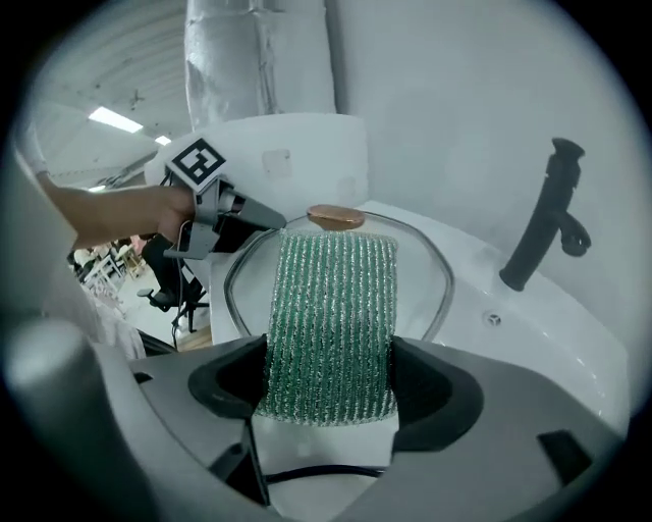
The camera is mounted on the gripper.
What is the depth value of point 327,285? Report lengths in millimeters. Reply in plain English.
From where the picture was taken, point 327,285 is about 87 millimeters away.
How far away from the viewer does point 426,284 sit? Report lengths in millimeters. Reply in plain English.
Measured from the camera, point 426,284 is 175 millimeters away.
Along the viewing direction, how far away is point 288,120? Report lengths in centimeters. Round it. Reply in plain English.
In this image, the depth of point 288,120 is roughly 24 centimeters.
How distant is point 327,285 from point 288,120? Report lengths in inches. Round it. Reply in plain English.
The real-world distance between point 288,120 and point 327,285 is approximately 14 inches.
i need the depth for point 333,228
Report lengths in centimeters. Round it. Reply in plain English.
Seen from the camera, point 333,228 lies at a depth of 17 centimeters.
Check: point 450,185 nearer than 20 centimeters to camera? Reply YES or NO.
NO
